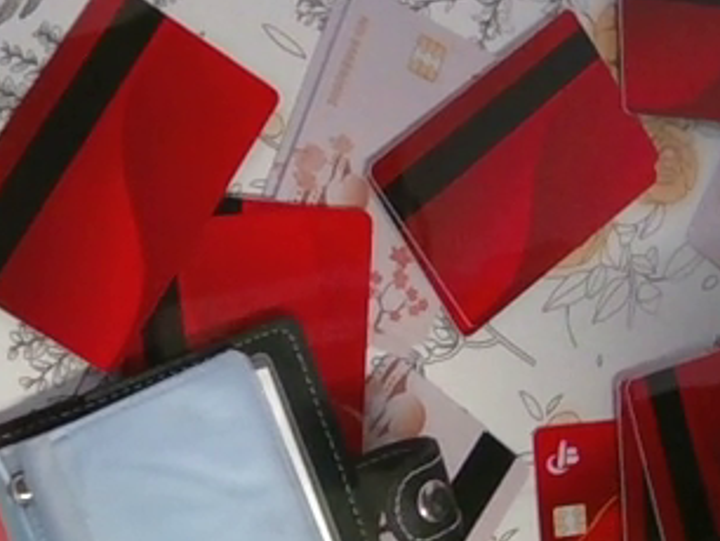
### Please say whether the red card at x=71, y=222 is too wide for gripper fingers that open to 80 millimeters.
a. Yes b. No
b.

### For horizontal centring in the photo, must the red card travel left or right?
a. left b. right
b.

